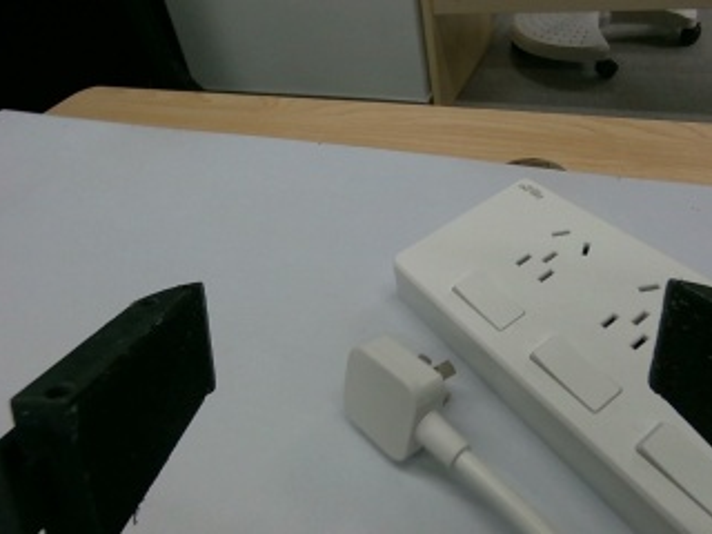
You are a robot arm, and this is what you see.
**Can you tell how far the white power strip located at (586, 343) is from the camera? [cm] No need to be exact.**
17 cm

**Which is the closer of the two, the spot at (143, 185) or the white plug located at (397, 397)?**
The white plug located at (397, 397)

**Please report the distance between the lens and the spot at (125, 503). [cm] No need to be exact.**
7 cm

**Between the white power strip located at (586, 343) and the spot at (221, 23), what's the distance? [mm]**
1678 mm

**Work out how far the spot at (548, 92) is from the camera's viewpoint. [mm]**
1542 mm

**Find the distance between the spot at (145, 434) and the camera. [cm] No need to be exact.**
7 cm

